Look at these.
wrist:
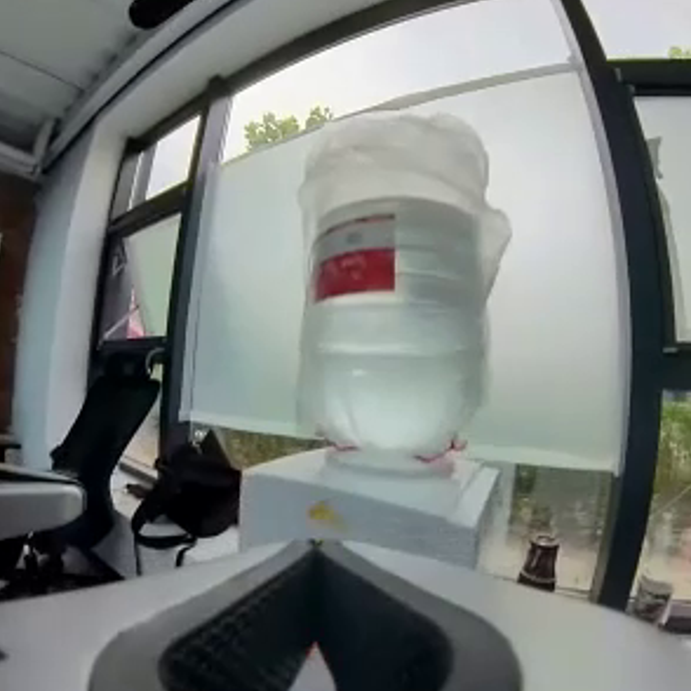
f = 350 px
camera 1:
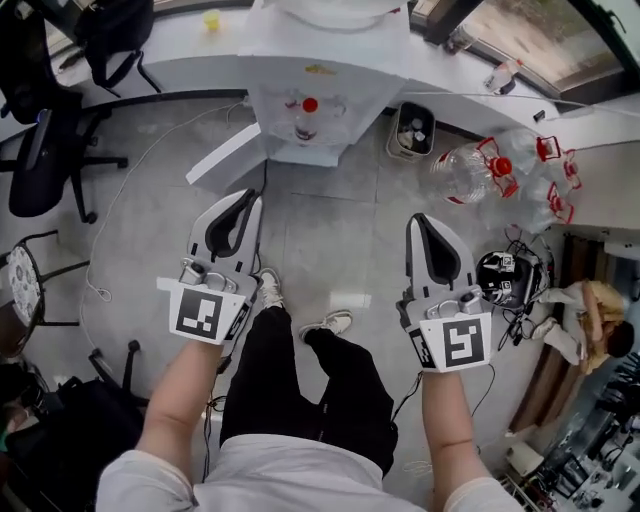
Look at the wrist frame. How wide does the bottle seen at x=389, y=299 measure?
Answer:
The bottle seen at x=389, y=299: about 22.9 cm.
